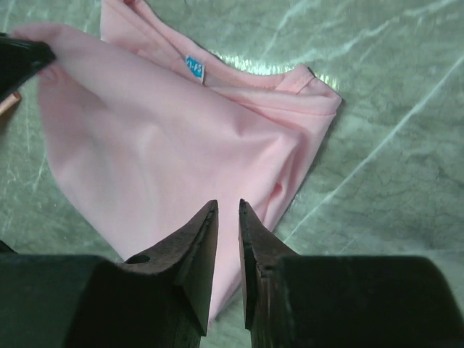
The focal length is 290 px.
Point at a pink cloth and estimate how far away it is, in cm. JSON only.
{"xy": [148, 141], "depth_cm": 24.3}
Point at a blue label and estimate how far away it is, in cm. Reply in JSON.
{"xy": [197, 68], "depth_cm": 23.2}
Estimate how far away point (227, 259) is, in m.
0.234
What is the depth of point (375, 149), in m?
0.187
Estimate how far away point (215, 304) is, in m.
0.240
